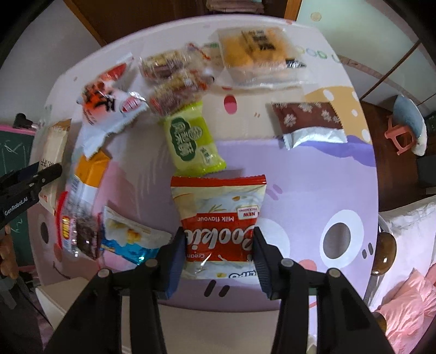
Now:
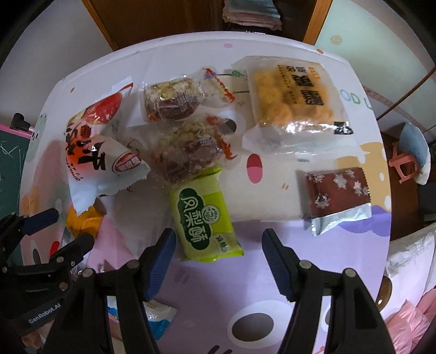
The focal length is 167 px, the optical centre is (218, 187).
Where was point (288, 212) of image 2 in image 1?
[262, 133]
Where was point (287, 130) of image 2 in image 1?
[248, 69]
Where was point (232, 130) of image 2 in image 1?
[211, 80]
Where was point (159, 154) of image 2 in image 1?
[155, 98]
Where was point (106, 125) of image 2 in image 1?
[115, 82]
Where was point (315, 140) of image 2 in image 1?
[274, 75]
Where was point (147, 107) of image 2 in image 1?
[145, 72]
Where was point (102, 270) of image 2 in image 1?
[105, 211]
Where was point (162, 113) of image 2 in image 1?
[157, 73]
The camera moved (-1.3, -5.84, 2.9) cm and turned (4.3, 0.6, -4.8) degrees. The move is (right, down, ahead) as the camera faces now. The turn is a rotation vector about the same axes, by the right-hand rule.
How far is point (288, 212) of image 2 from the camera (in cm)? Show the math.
Same point in image 1: (262, 133)
Lens distortion: too large to triangulate
Depth ≈ 13.0 cm
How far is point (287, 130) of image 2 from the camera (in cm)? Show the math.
Same point in image 1: (248, 69)
Lens distortion: too large to triangulate
Depth ≈ 10.4 cm
